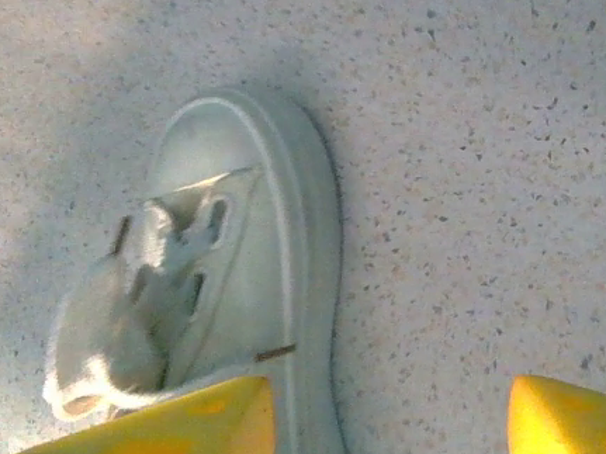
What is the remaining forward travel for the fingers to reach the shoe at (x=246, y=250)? 5 inches
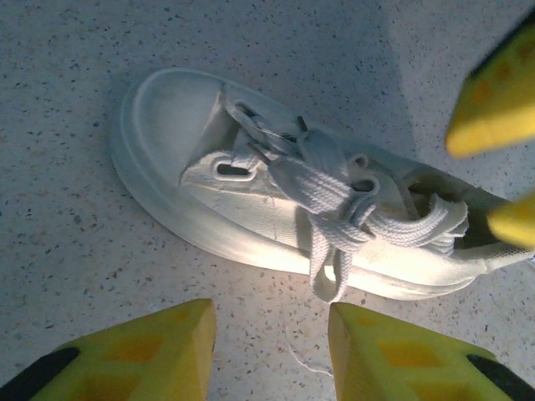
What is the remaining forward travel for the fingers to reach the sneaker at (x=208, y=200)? 3 inches
